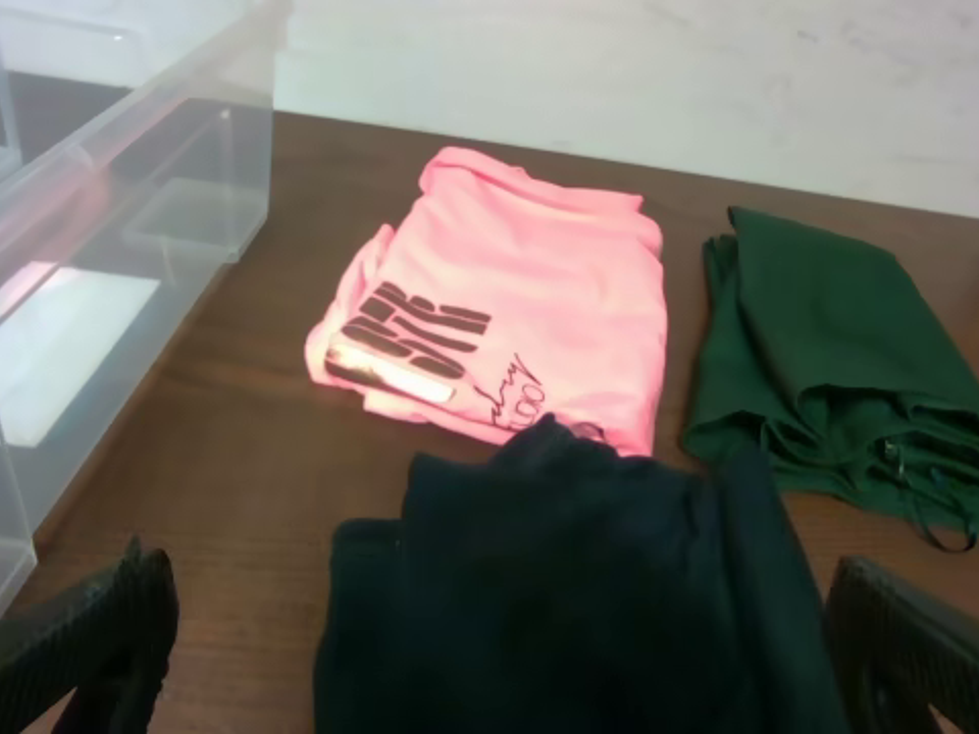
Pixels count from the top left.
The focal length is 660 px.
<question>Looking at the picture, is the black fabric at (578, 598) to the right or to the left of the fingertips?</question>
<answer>right</answer>
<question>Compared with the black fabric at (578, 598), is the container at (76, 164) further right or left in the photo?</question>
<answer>left</answer>
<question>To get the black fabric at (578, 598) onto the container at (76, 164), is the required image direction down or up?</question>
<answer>up</answer>
